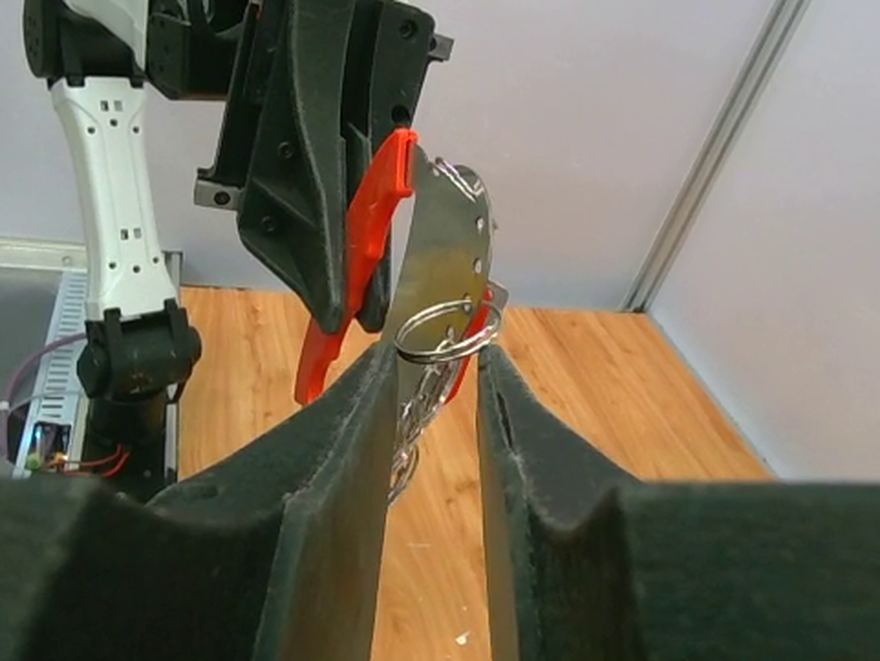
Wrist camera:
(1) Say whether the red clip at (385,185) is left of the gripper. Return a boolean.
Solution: true
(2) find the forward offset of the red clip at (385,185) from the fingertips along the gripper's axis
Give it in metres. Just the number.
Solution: 0.070
